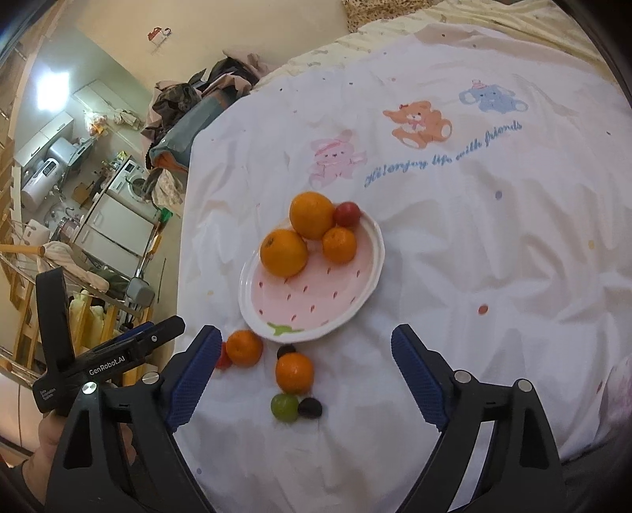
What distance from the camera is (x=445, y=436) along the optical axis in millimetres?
46

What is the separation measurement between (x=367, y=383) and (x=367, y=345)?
0.038 metres

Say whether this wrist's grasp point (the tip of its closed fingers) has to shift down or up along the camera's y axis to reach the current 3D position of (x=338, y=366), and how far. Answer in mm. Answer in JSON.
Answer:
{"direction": "down", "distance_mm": 66}

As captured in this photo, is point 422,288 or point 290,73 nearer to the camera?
point 422,288

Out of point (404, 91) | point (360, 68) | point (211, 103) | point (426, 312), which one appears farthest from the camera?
point (211, 103)

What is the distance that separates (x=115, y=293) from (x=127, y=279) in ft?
0.744

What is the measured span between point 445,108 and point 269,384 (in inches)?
19.23

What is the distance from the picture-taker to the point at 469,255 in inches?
7.92

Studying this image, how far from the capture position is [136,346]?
13.9cm

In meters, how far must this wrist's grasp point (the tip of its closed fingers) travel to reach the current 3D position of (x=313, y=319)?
0.143

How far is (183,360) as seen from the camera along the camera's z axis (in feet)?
0.269

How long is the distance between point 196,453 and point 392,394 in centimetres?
26.8

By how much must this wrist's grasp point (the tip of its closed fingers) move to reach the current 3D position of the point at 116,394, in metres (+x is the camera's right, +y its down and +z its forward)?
(-0.067, 0.009, -0.074)

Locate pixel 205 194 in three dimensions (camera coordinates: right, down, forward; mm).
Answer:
(-231, -156, 506)

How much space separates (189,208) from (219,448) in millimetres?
489

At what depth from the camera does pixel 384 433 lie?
0.155 meters

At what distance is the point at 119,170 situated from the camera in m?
2.036

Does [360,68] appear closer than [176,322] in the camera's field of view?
No

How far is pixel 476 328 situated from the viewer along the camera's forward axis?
165 mm

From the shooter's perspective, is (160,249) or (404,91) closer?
(404,91)

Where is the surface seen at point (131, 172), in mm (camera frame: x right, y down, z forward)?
(-2038, -1050, 2157)

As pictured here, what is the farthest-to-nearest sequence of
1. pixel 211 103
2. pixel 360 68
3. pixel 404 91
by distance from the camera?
pixel 211 103
pixel 360 68
pixel 404 91

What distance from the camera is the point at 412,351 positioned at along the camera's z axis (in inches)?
3.55

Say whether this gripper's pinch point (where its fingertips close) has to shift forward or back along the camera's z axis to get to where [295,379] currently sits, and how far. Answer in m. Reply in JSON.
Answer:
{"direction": "forward", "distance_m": 0.086}

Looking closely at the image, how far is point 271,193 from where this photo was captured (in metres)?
0.419

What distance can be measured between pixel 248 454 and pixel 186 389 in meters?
0.207

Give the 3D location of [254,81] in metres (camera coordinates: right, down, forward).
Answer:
(-0.271, -0.952, 1.001)
